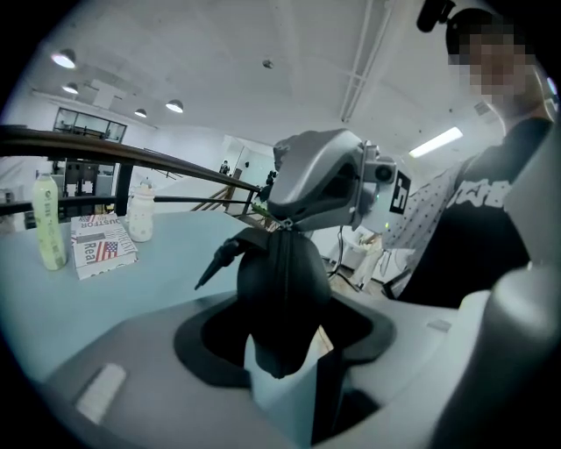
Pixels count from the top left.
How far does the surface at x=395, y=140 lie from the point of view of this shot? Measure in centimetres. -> Looks like 235.8 cm.
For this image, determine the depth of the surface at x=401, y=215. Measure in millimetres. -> Its depth is about 156 mm.
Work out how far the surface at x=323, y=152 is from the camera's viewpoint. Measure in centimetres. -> 8.9 cm, roughly.
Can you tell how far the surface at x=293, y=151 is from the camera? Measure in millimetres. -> Somewhere near 98 mm.
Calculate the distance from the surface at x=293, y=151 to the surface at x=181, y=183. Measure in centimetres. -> Just about 282.9 cm.
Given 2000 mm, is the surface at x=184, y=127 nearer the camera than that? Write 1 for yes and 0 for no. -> 0
